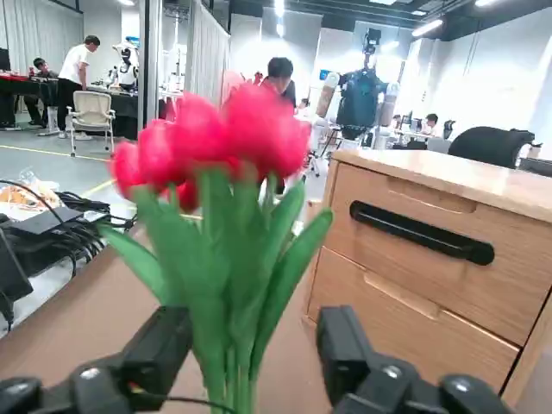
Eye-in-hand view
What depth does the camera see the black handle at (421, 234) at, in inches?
about 17.1 in

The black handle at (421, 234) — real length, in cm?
about 20.3 cm

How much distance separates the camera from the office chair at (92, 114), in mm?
about 4662 mm

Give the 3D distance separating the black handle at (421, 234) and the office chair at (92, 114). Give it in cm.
about 526.0 cm

